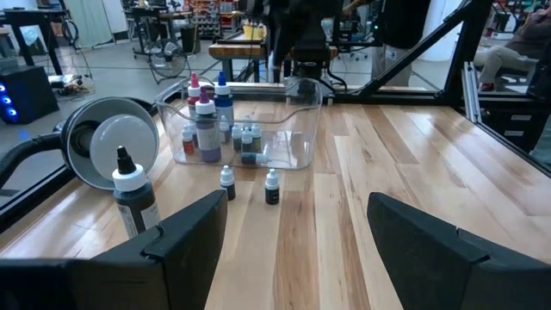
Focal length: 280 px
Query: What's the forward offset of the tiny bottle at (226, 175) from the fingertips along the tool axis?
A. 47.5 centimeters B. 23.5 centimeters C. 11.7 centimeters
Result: B. 23.5 centimeters
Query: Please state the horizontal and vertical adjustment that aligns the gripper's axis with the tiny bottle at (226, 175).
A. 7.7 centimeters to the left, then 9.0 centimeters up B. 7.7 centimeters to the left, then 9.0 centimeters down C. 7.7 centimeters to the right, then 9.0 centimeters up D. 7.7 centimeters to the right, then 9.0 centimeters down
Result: B. 7.7 centimeters to the left, then 9.0 centimeters down
